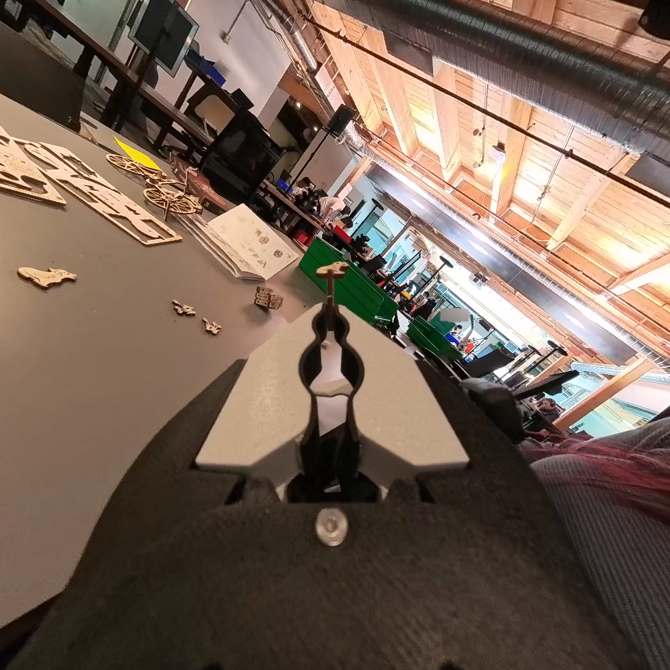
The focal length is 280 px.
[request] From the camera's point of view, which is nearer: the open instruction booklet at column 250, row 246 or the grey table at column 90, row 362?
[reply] the grey table
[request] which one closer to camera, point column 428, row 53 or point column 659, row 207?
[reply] point column 428, row 53
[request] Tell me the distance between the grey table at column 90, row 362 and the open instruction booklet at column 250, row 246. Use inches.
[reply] about 16.1 inches
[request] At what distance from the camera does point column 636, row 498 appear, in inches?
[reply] about 7.6 inches
